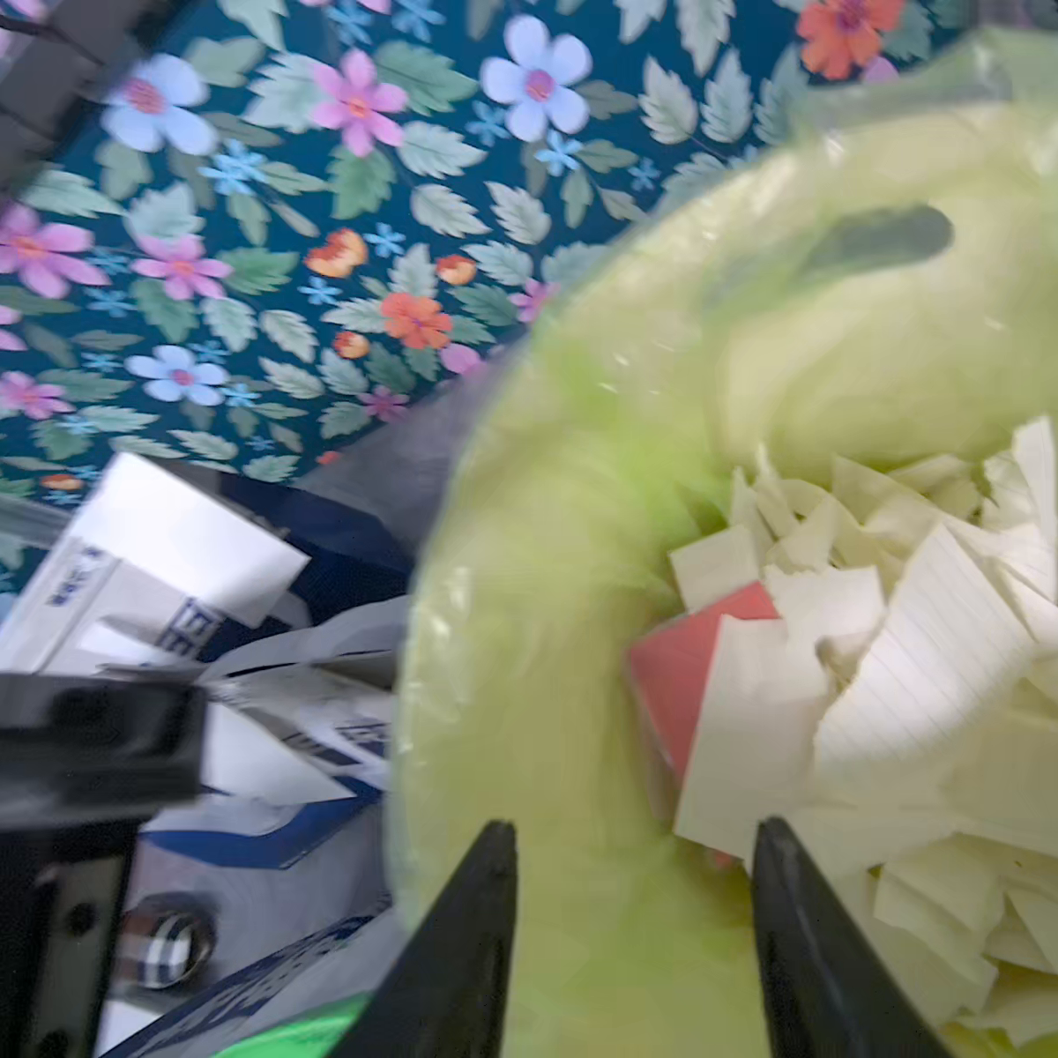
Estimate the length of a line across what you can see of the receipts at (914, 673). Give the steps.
Physical size: about 5.4 cm
Endpoints: (867, 648), (986, 713)
Size in the image = sqrt((986 - 867)^2 + (713 - 648)^2) = 136 px
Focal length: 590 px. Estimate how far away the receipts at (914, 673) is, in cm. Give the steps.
Distance = focal length * physical size / size in the image = 590 * 5.4 / 136 = 23.4 cm
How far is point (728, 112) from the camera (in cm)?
54.5
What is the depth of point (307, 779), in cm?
39.3
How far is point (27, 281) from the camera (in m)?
0.54
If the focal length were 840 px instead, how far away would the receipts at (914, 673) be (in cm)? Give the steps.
Distance = focal length * physical size / size in the image = 840 * 5.4 / 136 = 33.4 cm
